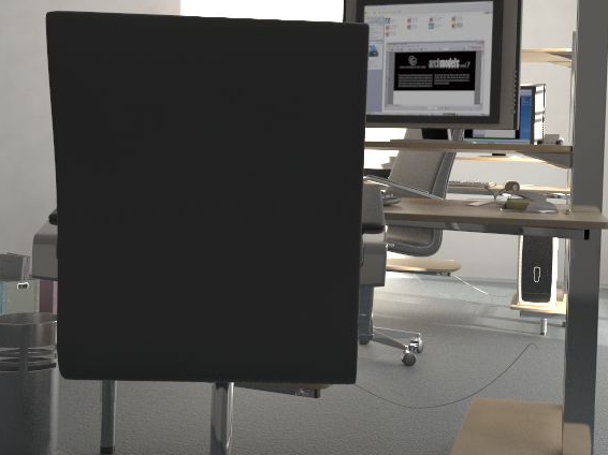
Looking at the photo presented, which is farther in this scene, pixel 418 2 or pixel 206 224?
pixel 418 2

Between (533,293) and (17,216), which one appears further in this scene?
(17,216)

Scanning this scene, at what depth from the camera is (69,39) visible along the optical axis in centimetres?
146

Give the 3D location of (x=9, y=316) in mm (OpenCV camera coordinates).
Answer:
(-842, 253, 2842)

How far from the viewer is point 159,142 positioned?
4.97 ft

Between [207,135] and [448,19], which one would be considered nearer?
[207,135]

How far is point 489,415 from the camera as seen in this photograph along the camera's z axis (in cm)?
264

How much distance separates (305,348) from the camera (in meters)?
1.57

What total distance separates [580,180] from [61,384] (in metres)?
1.55

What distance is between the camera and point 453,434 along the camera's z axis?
2.95 meters

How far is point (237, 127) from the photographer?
1500mm

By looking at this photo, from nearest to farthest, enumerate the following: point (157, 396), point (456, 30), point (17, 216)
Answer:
1. point (456, 30)
2. point (157, 396)
3. point (17, 216)

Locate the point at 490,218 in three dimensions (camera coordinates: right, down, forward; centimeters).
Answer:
(37, -2, 187)

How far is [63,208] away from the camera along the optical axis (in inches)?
61.2

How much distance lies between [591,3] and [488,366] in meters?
2.10

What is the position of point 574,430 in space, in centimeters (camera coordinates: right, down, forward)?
(65, 49, 225)

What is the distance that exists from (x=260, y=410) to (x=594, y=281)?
1.39 meters

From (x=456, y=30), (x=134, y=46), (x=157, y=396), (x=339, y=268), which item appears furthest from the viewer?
(x=157, y=396)

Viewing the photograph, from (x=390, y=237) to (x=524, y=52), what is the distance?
1.41m

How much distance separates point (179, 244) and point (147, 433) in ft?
5.04

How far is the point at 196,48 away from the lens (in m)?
1.46

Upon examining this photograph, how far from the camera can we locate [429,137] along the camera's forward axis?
2682mm

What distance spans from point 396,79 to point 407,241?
161 centimetres
